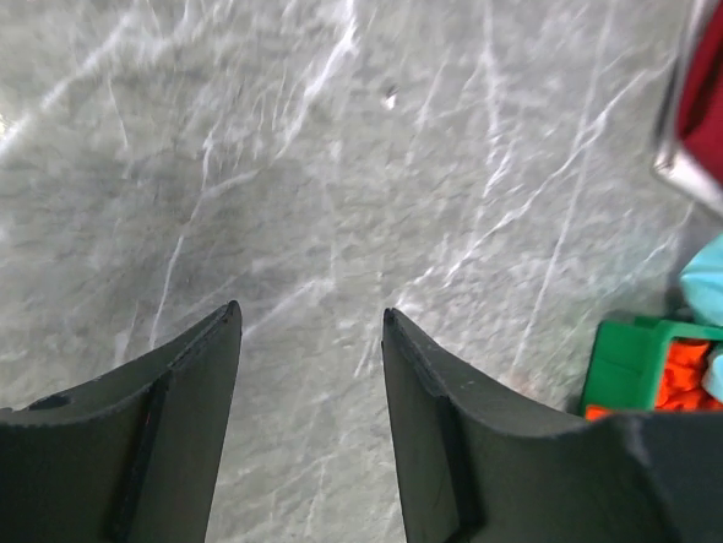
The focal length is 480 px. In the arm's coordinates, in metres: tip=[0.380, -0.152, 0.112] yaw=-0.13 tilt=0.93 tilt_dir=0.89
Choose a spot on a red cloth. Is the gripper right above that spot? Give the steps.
Red cloth: at (700, 117)
Going straight down, the gripper lands at: (201, 274)
Error right in the picture: about 0.433 m
Error up in the picture: about 0.110 m
Picture right, in the arm's axes = (cos(yaw), sin(yaw)) = (cos(-0.13), sin(-0.13)) = (0.992, -0.130)
Picture up, in the arm's axes = (-sin(yaw), cos(yaw)) = (0.130, 0.992)
Move = error right * picture right + error up * picture up = 0.433 * (0.992, -0.130) + 0.110 * (0.130, 0.992) = (0.444, 0.053) m
Goal = tip + move = (0.380, -0.152) + (0.444, 0.053) = (0.824, -0.099) m
Distance to move = sqrt(0.444^2 + 0.053^2) = 0.447 m
Lined up (within 0.02 m)? 0.447 >= 0.02, so no
